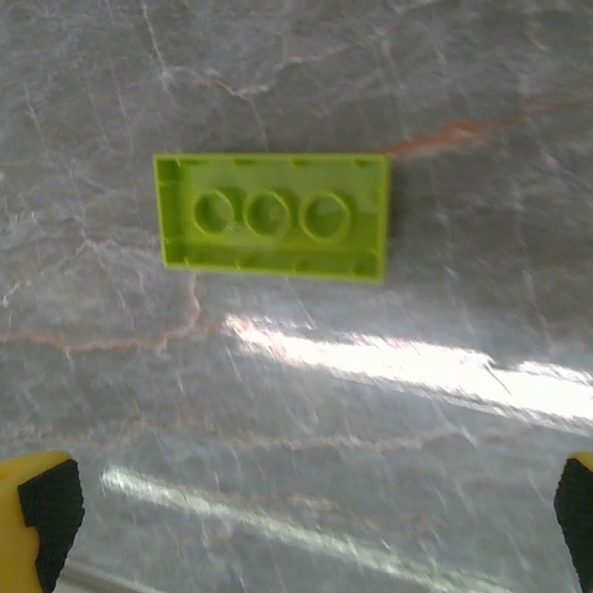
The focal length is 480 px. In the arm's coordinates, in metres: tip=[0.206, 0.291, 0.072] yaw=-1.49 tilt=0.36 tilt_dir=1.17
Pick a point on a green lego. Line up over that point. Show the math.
Green lego: at (293, 215)
Spot straight below the gripper: (377, 358)
Error right in the picture ~ -0.022 m
Error up in the picture ~ 0.044 m
Picture right, in the arm's axes = (cos(yaw), sin(yaw)) = (cos(-1.49), sin(-1.49)) = (0.081, -0.997)
Picture up, in the arm's axes = (-sin(yaw), cos(yaw)) = (0.997, 0.081)
Move = error right * picture right + error up * picture up = -0.022 * (0.081, -0.997) + 0.044 * (0.997, 0.081) = (0.042, 0.025) m
Target = tip + move = (0.206, 0.291) + (0.042, 0.025) = (0.248, 0.316) m
Length of the move = sqrt(0.042**2 + 0.025**2) = 0.049 m
Lined up before the move (within 0.02 m)? 0.049 >= 0.02, so no
